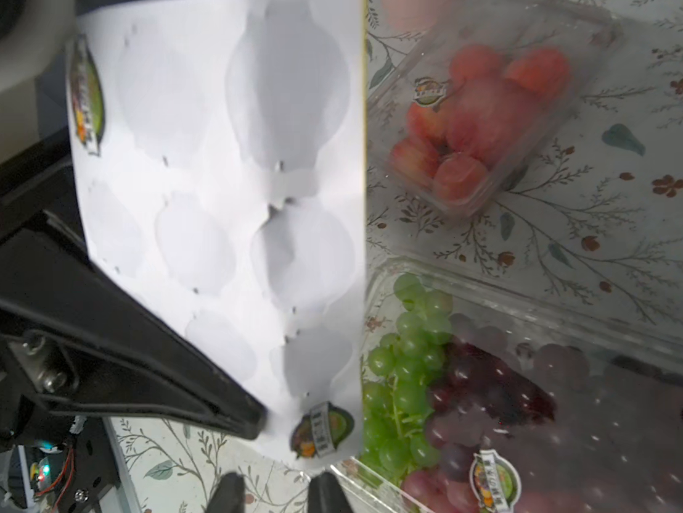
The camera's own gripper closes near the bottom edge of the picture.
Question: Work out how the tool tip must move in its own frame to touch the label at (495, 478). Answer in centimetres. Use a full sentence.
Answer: The gripper should go 9.6 cm to the right, 8.0 cm down and 6.6 cm forward.

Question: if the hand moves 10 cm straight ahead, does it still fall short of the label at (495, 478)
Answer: No

